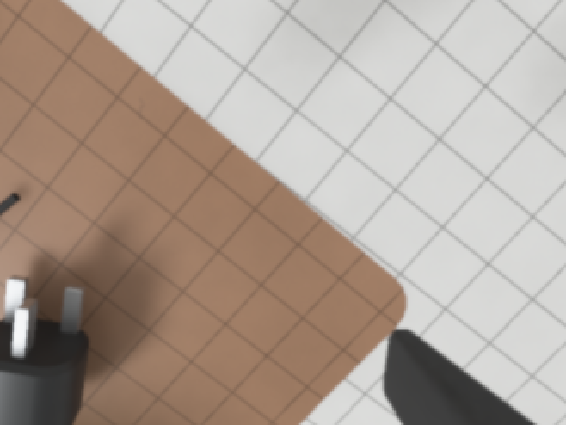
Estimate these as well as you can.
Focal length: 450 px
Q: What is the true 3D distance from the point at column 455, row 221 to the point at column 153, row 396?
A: 5.6 inches.
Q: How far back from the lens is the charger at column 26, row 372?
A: 5.7 inches.
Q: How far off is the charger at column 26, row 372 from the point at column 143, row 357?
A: 1.9 inches.
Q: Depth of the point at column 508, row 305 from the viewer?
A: 7.8 inches.
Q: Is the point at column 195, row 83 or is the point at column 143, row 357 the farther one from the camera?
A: The point at column 143, row 357.
